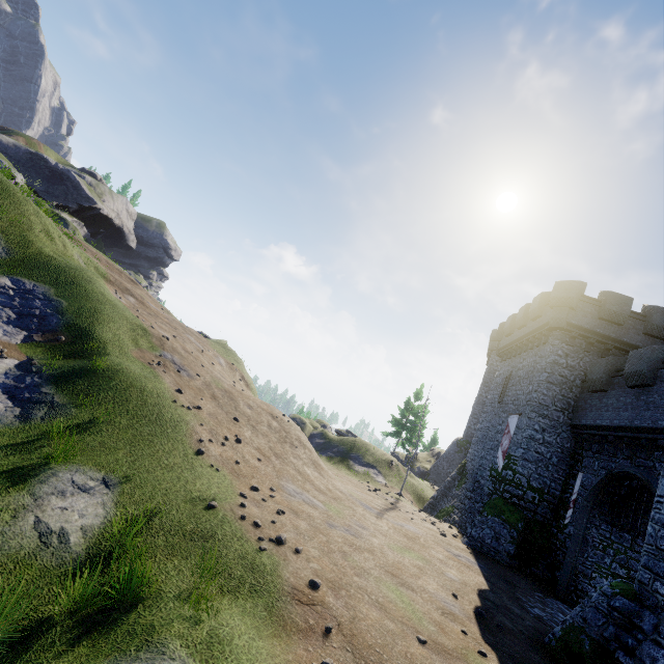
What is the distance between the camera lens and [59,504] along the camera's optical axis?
7.52 m

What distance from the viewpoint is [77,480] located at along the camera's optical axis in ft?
27.3

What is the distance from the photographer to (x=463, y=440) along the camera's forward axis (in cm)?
4697

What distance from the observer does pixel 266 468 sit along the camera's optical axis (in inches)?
557

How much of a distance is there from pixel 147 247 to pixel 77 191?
86.0 feet

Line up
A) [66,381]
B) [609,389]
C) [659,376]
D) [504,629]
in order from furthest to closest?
[609,389], [659,376], [66,381], [504,629]

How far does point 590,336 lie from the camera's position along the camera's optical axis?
20.6 meters

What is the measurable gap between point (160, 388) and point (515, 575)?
1879 cm

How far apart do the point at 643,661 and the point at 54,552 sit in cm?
1344

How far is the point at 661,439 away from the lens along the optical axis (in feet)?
44.2

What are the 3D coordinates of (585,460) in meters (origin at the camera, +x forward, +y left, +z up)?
(18.05, -13.79, -6.96)

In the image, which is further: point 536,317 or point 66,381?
point 536,317

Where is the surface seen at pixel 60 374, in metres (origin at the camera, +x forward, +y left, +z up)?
(11.89, 9.72, -1.50)

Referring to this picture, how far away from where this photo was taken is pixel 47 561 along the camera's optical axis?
6.33 metres

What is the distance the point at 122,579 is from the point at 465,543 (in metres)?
18.0

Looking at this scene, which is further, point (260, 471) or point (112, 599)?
point (260, 471)

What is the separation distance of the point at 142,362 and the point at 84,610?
11380 mm

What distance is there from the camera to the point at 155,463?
33.4ft

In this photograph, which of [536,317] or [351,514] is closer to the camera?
[351,514]

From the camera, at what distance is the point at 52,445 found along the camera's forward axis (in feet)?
29.5

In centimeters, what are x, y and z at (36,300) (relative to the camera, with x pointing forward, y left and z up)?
(1555, 1383, 148)

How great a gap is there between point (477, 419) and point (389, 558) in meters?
41.2

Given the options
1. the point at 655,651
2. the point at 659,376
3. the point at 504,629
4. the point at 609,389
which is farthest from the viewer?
the point at 609,389
